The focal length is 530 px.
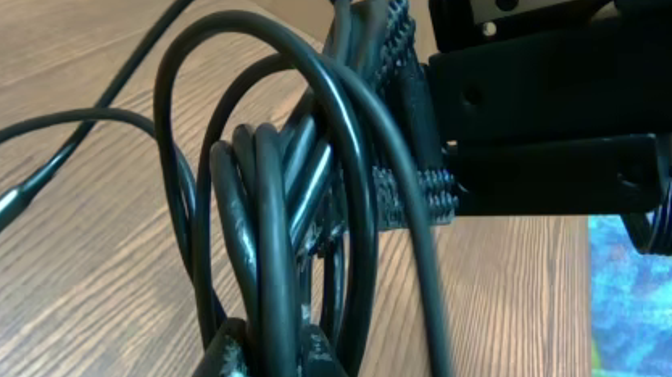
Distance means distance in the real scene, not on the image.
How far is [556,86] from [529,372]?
0.44 m

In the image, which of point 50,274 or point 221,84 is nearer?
point 50,274

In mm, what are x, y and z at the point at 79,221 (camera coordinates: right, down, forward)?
(-211, 27, 413)

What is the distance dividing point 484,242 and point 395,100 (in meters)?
0.52

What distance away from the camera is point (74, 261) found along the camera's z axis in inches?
15.28

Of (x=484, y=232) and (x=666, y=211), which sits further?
(x=484, y=232)

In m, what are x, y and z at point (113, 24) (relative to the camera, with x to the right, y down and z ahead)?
(-0.280, -0.206, 0.627)

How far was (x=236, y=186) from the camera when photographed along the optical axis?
3.85 inches

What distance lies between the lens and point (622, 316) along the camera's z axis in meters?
0.90

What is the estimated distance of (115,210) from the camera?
1.429 ft

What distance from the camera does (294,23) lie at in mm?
822

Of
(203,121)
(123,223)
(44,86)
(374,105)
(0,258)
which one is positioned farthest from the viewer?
(203,121)

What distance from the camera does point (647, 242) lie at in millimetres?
153

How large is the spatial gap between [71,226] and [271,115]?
0.29 metres

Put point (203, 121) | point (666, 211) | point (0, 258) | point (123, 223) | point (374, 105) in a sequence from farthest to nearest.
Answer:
point (203, 121) > point (123, 223) > point (0, 258) > point (666, 211) > point (374, 105)

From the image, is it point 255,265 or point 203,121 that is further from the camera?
point 203,121

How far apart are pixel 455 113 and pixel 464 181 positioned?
0.77 inches

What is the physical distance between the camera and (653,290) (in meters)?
0.86

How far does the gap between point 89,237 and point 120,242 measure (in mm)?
24

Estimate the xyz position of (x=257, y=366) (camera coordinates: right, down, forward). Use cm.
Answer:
(-1.3, 2.8, 8.3)

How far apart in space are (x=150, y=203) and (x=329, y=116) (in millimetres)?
392

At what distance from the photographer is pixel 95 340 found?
13.97 inches

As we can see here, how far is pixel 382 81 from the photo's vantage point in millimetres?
130
